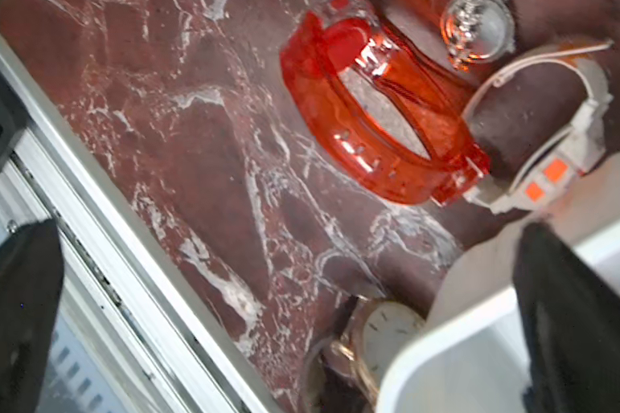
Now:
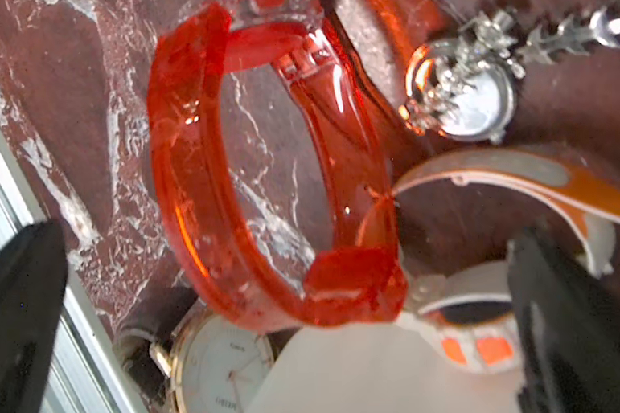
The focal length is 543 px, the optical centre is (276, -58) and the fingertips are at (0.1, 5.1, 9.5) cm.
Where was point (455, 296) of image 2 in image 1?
[524, 162]
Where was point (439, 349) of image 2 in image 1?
[526, 202]
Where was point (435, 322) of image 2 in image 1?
[518, 187]
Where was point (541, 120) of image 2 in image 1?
[536, 28]
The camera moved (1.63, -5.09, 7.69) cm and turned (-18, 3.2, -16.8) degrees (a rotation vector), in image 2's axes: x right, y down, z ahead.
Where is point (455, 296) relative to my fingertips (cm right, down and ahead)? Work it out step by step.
Match in image 1: (524, 162)
Lens distortion: small
With the camera's turn undone = (524, 162) rotated by (18, -3.2, 16.8) degrees = (427, 30)
Disparity in y = 30 - 296 = -266 px
Pixels from centre = 30 - (-58) = 88 px
Depth = (focal length · move down - pixels from centre · move ahead) / disparity = (543 · (-5.09) - 88 · 7.69) / (-266) = (-2763.87 - 676.72) / (-266) = -3440.59 / (-266) = 12.9 cm
Right of the camera ≈ 4.3 cm
Down from the camera ≈ 7.9 cm
From the fingertips = (right, down, depth) - fingertips = (4.3, 7.9, 12.9) - (0.1, 5.1, 9.5) = (4.2, 2.8, 3.4) cm
Would closing now pinch that exact spot? no
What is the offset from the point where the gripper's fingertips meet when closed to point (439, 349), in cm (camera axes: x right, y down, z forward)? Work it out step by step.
Match in image 1: (526, 202)
Lens distortion: small
With the camera's turn undone = (526, 202) rotated by (18, -3.2, 16.8) degrees = (415, 61)
Disparity in y = 61 - 349 = -288 px
Pixels from centre = 61 - (-58) = 119 px
Depth = (focal length · move down - pixels from centre · move ahead) / disparity = (543 · (-5.09) - 119 · 7.69) / (-288) = (-2763.87 - 915.11) / (-288) = -3678.98 / (-288) = 12.8 cm
Right of the camera ≈ 3.9 cm
Down from the camera ≈ 9.0 cm
From the fingertips = (right, down, depth) - fingertips = (3.9, 9.0, 12.8) - (0.1, 5.1, 9.5) = (3.8, 3.9, 3.3) cm
Would closing now pinch that exact spot? no
